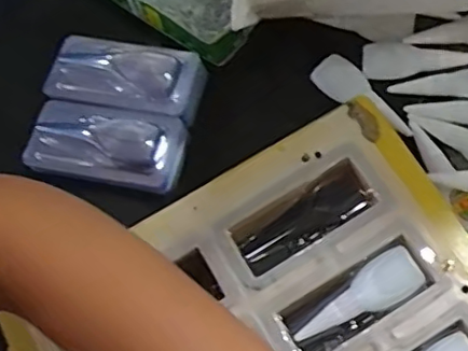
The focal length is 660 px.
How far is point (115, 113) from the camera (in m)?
0.46
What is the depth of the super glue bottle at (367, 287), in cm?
40.7
